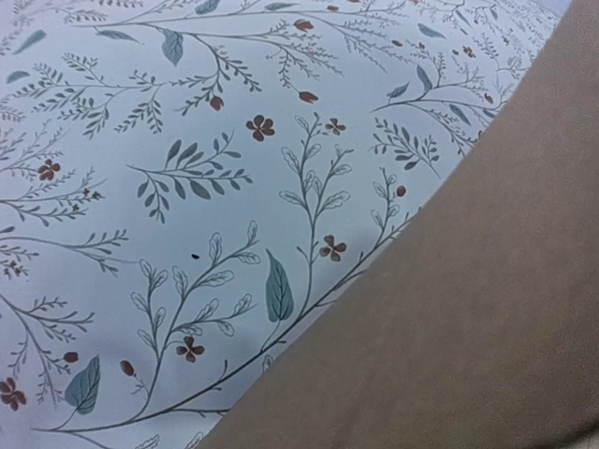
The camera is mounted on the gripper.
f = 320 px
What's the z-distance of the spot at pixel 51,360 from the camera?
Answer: Approximately 11.6 centimeters.
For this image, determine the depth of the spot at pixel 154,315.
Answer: Approximately 13.6 centimeters.
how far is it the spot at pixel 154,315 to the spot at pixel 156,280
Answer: Approximately 1.7 centimeters.
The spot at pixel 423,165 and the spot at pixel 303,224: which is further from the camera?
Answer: The spot at pixel 423,165.
